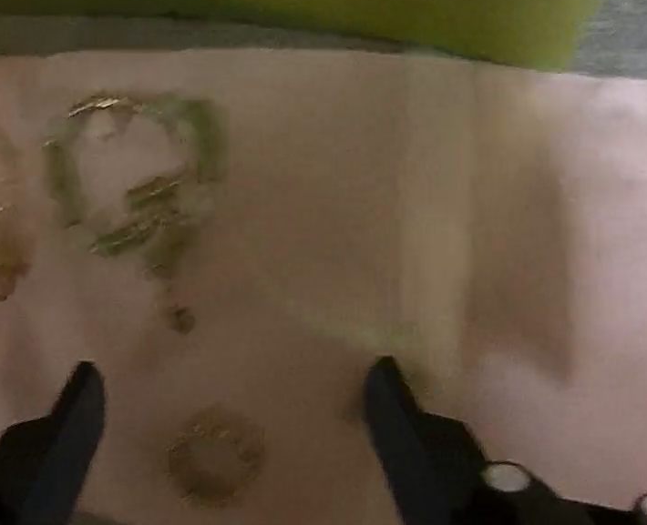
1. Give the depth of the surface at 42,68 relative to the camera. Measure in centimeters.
15 centimetres
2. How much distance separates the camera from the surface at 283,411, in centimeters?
13 centimetres
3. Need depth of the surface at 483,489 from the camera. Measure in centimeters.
8 centimetres
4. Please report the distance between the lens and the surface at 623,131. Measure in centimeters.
13 centimetres
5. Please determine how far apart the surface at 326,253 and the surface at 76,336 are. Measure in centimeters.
7 centimetres
